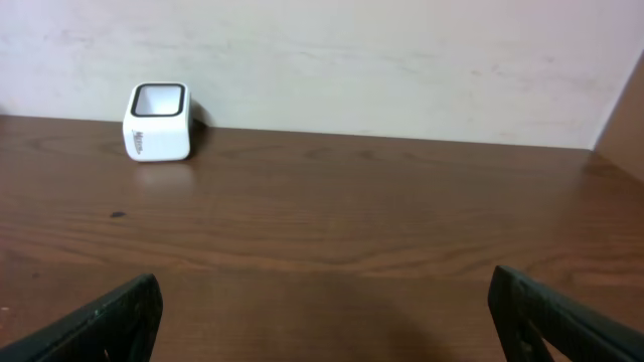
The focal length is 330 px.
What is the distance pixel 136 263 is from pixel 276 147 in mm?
292

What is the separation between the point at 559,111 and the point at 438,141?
22.1 cm

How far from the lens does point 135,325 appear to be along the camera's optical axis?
0.080 metres

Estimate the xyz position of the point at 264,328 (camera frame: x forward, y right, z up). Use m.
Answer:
(0.266, -0.045, -0.121)

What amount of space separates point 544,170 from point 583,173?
68 millimetres

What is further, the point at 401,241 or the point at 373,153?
the point at 373,153

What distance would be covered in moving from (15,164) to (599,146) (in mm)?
974

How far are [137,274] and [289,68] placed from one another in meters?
0.383

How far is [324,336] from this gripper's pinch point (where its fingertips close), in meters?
0.192

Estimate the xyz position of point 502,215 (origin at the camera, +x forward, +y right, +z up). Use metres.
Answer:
(0.425, 0.240, -0.047)

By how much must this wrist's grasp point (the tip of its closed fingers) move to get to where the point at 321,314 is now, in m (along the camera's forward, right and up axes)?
(0.186, 0.002, -0.081)

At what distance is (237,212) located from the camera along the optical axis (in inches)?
15.44

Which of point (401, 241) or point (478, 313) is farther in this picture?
point (401, 241)

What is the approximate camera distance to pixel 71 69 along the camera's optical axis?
54.4 cm

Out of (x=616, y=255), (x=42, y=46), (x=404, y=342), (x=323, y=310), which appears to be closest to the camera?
(x=404, y=342)

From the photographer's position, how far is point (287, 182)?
1.503 feet

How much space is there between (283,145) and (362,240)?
257mm

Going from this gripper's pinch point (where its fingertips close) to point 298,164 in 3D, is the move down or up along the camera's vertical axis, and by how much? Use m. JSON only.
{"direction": "up", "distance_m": 0.059}

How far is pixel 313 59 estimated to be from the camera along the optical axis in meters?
0.537

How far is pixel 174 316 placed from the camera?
0.883 feet

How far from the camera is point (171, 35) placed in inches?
20.36

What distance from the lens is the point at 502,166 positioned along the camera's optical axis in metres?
0.549

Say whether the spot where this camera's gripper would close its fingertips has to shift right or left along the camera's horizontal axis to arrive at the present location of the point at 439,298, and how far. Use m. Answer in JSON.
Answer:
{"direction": "right", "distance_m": 0.113}

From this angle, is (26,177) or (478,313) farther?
(26,177)

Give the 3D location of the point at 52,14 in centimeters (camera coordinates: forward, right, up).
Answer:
(50.4, -41.5, 25.7)

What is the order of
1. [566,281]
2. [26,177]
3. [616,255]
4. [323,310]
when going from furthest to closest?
1. [26,177]
2. [616,255]
3. [566,281]
4. [323,310]

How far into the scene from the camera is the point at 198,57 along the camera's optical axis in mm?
535
